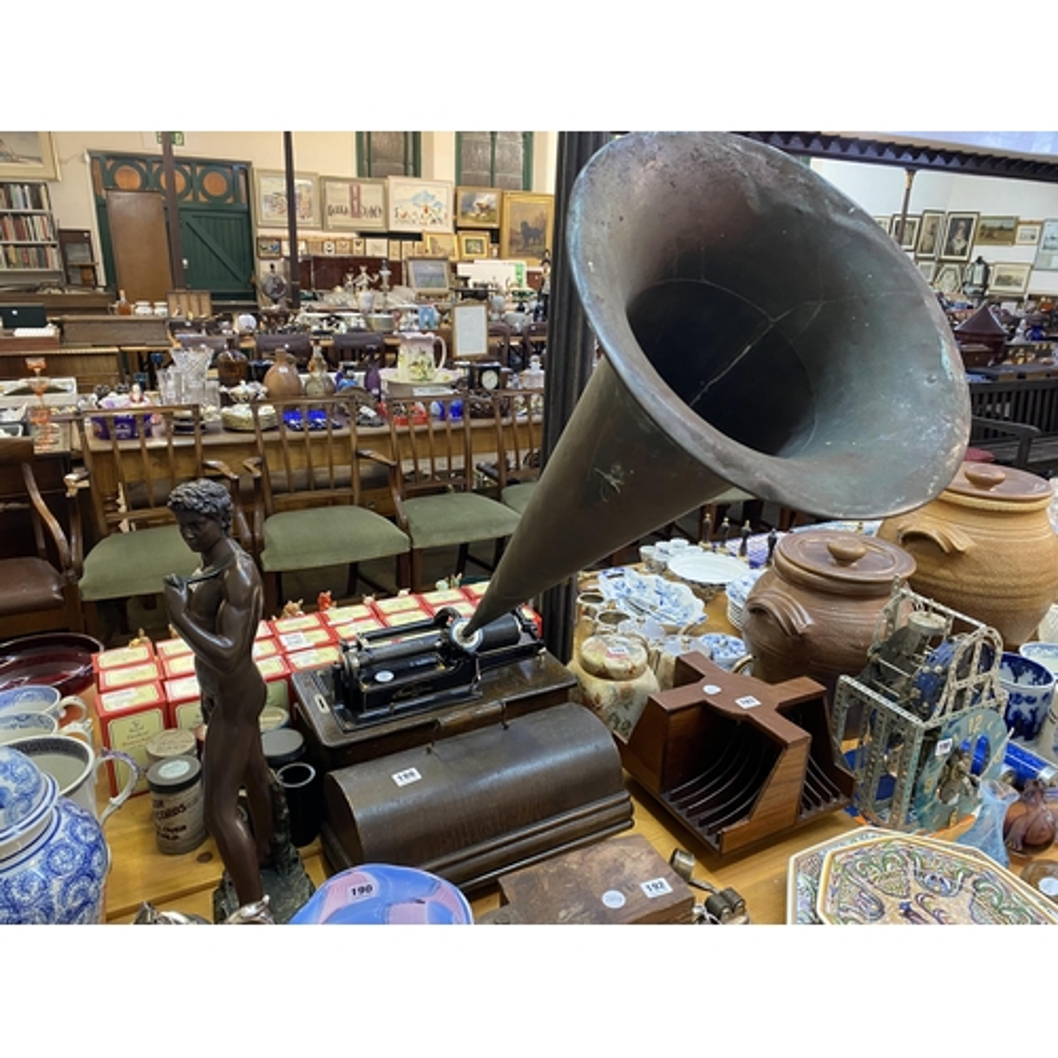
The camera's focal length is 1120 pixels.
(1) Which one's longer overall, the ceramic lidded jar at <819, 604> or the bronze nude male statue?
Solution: bronze nude male statue
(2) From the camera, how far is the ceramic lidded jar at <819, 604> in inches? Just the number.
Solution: 56.6
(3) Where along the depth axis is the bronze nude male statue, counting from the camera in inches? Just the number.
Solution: 42.9
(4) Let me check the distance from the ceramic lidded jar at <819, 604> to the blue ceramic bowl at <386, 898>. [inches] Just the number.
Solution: 26.7
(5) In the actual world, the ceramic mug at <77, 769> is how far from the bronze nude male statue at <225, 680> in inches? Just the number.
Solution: 8.8
